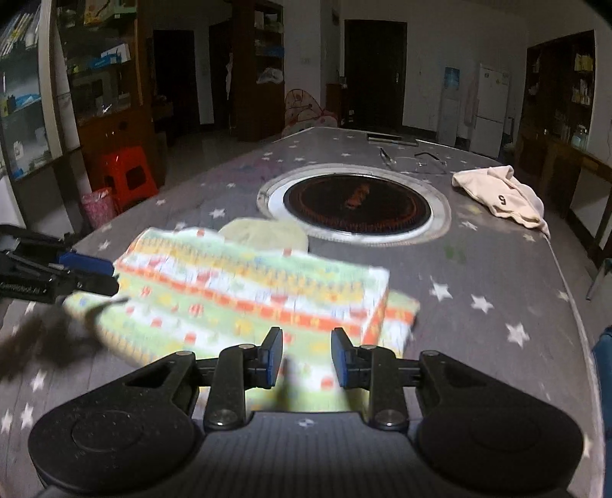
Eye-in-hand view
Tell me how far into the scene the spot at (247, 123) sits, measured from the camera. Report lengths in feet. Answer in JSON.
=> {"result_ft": 11.5}
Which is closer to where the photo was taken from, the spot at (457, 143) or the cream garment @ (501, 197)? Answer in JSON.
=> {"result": "cream garment @ (501, 197)"}
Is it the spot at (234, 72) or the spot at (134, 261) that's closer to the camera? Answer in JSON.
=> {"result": "spot at (134, 261)"}
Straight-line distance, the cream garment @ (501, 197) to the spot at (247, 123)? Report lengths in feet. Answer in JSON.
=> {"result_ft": 12.4}
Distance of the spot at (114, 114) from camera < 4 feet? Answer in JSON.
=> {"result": false}
